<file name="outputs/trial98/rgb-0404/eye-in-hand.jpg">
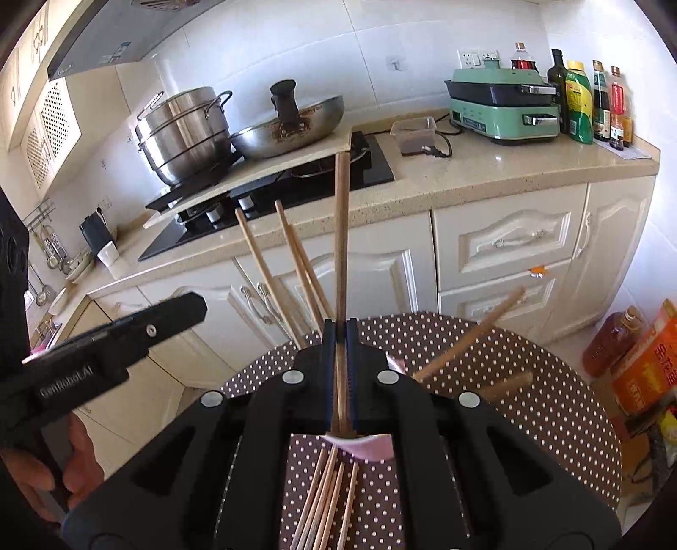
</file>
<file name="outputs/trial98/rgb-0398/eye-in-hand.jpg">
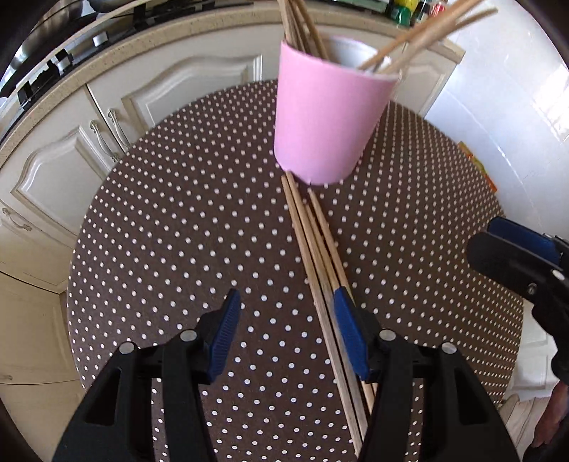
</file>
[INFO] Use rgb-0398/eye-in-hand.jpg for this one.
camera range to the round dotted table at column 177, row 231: 15.5cm.
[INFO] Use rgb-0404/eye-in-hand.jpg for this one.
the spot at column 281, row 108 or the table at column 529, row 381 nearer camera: The table at column 529, row 381.
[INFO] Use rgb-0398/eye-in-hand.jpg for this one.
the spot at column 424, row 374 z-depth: 6.0cm.
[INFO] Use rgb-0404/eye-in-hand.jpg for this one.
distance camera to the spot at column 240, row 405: 6.8cm.
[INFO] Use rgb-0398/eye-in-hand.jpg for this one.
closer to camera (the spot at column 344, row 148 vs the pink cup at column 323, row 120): The pink cup at column 323, row 120.
